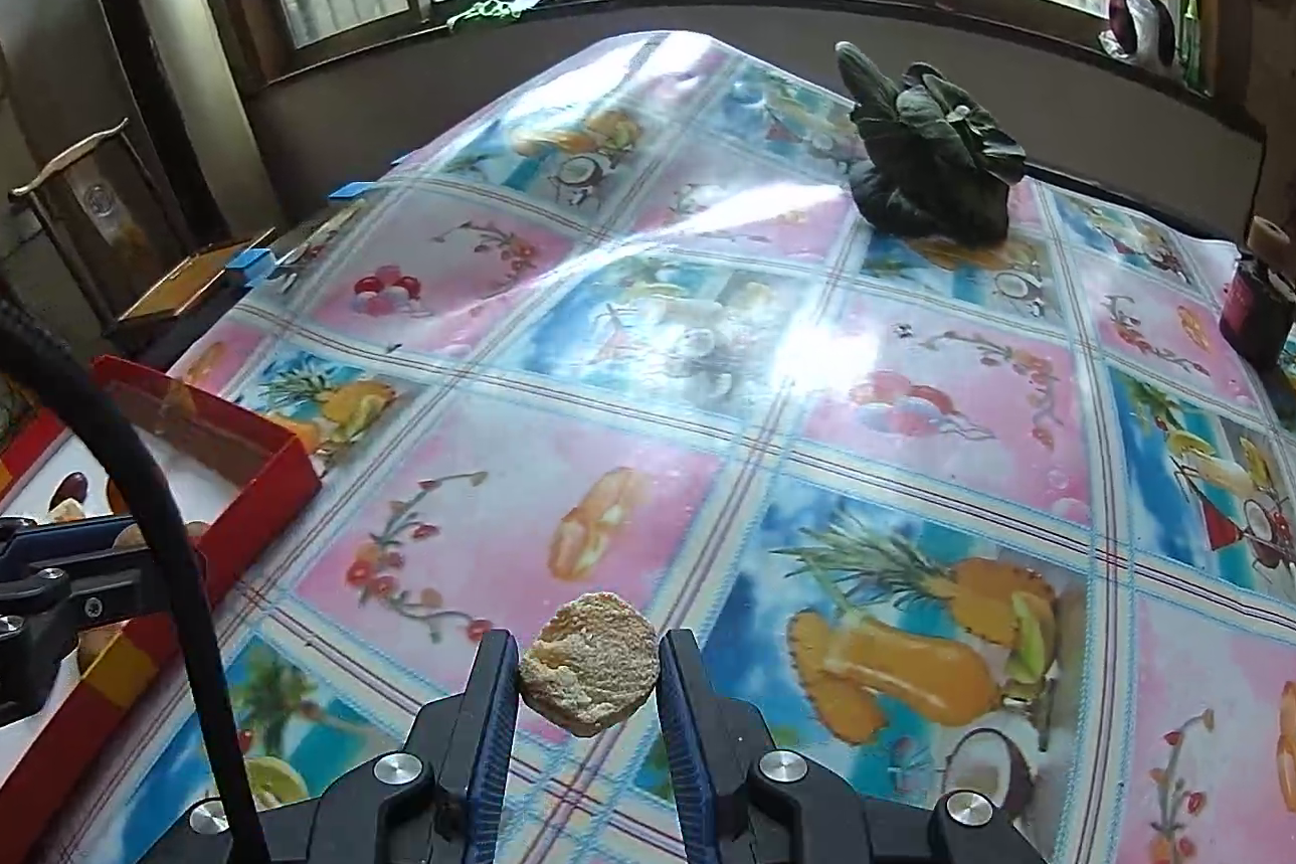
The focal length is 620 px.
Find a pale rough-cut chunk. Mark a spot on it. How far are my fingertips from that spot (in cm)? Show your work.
Where the fingertips would meet: pixel (582, 665), depth ≈ 12.9 cm
Pale rough-cut chunk: pixel (589, 676), depth ≈ 11.6 cm
Ahead = object depth − fingertip depth = 11.6 − 12.9 = -1.3 cm
Right of the fingertips ≈ 0.1 cm
Down from the fingertips ≈ -0.2 cm
Total distance = √(ahead² + right² + down²) = √((-1.3)² + 0.1² + (-0.2)²) = 1.3 cm
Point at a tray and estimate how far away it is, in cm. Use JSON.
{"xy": [270, 475], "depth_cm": 23.4}
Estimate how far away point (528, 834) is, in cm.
15.2
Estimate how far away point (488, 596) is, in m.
0.209
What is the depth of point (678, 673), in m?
0.102
